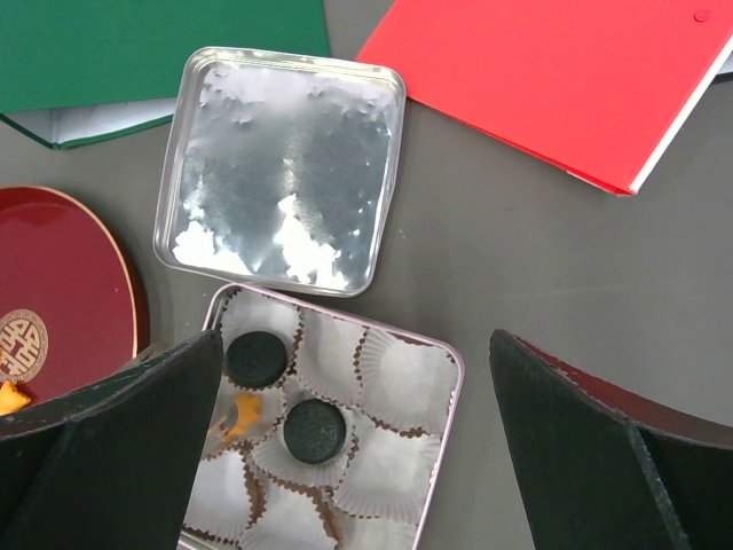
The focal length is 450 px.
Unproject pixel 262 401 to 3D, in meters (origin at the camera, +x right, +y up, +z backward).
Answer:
(-0.076, -0.090, -0.327)

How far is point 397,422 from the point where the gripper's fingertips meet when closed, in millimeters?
175

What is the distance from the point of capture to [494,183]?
0.34 meters

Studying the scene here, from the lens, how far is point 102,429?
0.08 metres

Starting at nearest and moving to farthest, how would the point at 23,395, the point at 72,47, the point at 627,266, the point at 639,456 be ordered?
1. the point at 639,456
2. the point at 627,266
3. the point at 72,47
4. the point at 23,395

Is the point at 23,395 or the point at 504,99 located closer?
the point at 504,99

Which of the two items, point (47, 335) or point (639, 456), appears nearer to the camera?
point (639, 456)

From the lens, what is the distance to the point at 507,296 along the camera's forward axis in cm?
32.6

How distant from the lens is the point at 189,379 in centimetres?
12.0

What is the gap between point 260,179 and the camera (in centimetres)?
36.4

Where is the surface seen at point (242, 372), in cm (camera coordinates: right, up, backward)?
(-9.0, -6.8, -32.3)

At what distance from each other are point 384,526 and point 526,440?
233 millimetres

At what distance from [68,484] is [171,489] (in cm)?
4.2

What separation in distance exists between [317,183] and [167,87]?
15.5 centimetres

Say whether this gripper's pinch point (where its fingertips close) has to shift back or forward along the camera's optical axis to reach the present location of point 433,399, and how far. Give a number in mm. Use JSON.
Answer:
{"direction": "forward", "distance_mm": 164}

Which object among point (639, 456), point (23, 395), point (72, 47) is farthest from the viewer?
point (23, 395)

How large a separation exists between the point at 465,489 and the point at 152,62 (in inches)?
16.59

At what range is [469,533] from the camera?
310 millimetres

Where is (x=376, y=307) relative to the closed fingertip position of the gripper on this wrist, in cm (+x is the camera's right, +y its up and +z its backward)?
(1.1, -0.2, -19.9)

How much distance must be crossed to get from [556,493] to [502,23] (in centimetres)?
33.9

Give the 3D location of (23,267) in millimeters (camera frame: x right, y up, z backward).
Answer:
(-332, 11, -429)

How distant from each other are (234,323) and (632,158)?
29.7 centimetres

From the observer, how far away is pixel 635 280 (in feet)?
1.01

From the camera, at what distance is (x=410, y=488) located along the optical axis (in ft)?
1.01

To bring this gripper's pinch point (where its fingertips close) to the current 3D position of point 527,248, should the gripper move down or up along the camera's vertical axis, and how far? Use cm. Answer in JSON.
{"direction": "up", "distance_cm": 4.3}

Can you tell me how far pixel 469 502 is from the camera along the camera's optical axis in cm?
31.3

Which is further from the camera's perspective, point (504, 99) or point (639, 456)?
point (504, 99)
